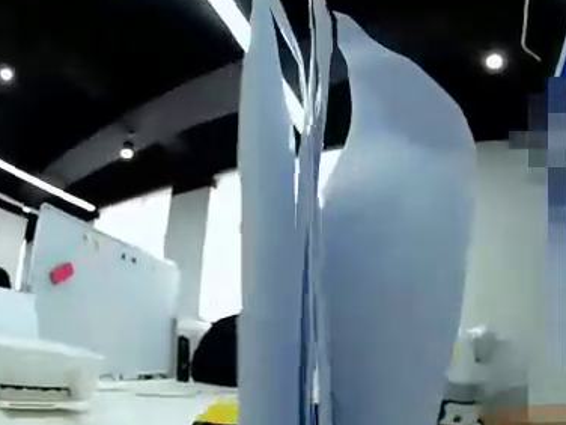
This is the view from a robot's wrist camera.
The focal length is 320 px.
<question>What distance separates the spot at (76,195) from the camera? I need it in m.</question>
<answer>4.176 meters</answer>
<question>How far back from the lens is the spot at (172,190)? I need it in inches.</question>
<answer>158.7 inches</answer>
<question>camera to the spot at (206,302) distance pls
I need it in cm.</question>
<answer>310.1 centimeters</answer>
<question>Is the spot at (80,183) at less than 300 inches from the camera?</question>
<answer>yes</answer>
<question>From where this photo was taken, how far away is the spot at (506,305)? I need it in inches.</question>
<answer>70.8 inches</answer>
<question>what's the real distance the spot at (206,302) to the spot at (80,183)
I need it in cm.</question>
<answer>265.1 centimeters</answer>
